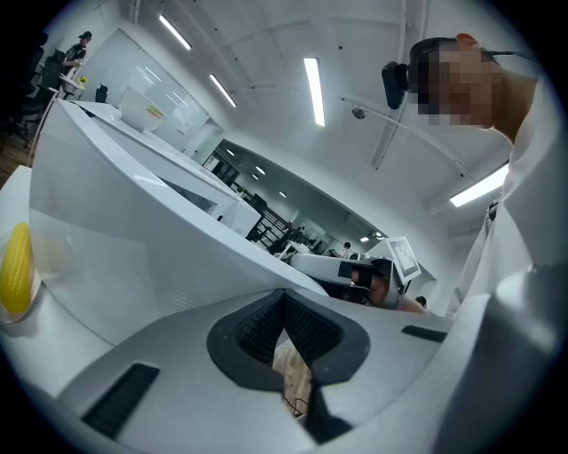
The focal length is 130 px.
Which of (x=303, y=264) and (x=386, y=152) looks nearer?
(x=303, y=264)

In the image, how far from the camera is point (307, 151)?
333.7 cm

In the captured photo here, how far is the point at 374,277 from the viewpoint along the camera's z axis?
0.149 meters

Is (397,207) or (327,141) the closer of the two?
(397,207)

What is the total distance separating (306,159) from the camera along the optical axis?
3.340 metres

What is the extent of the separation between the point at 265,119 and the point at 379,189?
4061 mm

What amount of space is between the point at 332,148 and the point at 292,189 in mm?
2168

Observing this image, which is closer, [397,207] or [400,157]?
[400,157]

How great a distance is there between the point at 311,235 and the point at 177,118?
6291 mm

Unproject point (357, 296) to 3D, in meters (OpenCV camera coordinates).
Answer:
(0.101, 0.098, 0.156)

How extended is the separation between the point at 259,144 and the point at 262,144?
0.114 metres

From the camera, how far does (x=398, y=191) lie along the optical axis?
259.4 centimetres

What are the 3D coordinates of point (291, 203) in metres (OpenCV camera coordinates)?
(0.316, -0.791, 4.966)

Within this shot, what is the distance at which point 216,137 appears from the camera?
4.374 metres

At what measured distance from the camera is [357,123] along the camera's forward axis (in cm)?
222.1

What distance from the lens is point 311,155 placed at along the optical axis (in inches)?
129.78

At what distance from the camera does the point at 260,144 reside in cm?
383.3
